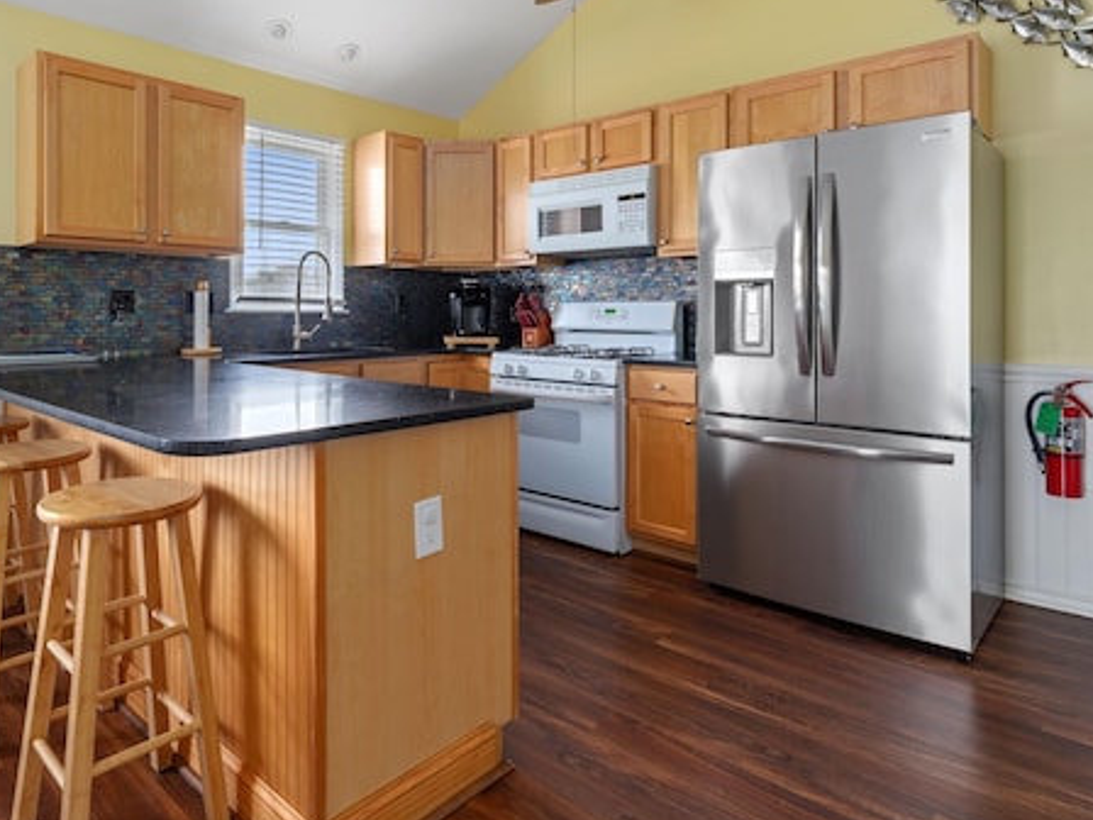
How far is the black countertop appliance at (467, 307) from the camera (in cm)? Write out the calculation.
Endpoints: (470, 278), (470, 337)
Real span ≈ 37.5 cm
Span in pixels = 337 - 278 = 59 px
Focal length ≈ 770 px
Distance from the camera = focal length * real span / span in pixels = 770 * 37.5 / 59 = 489.4 cm
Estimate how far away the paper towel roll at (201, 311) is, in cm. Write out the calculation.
Endpoints: (202, 279), (201, 352)
Real span ≈ 36.8 cm
Span in pixels = sqrt((202 - 201)^2 + (352 - 279)^2) = 73 px
Distance from the camera = focal length * real span / span in pixels = 770 * 36.8 / 73 = 388.2 cm
